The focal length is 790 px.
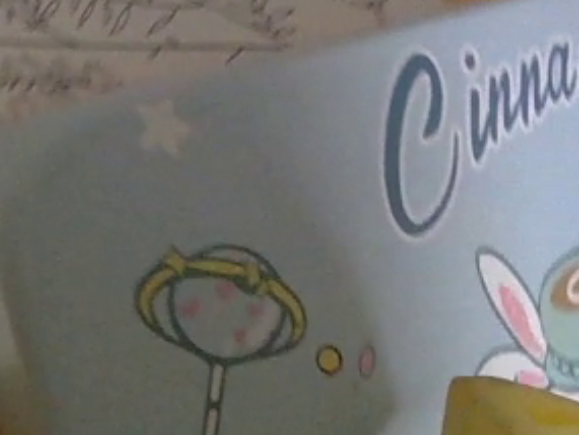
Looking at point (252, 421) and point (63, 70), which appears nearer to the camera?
point (252, 421)

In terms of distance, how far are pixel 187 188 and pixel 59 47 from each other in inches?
3.02

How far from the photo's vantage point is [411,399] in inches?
4.36

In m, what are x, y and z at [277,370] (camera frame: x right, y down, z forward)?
(-0.002, 0.018, 0.097)

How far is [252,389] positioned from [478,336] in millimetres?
40

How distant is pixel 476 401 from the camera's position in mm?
89

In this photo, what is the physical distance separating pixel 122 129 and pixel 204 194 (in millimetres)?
12

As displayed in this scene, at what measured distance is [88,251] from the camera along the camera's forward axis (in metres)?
0.082

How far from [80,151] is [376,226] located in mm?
42

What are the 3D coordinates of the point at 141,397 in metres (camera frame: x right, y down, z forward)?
(-0.016, 0.019, 0.086)

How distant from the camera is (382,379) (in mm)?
107

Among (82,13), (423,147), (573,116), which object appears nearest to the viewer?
(423,147)

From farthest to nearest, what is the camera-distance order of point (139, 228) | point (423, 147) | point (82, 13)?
point (82, 13) > point (423, 147) > point (139, 228)

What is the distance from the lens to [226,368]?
0.303 ft

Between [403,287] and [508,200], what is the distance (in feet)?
0.082

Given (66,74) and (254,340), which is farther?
(66,74)

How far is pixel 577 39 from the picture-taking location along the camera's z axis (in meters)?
0.133

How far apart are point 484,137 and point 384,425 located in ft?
0.142

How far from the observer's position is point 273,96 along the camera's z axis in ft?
0.313

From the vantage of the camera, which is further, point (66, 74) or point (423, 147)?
point (66, 74)

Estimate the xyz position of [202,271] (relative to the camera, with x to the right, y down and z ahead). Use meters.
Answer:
(-0.010, 0.006, 0.090)

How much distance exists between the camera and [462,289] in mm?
117

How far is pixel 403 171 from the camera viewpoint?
10.8cm
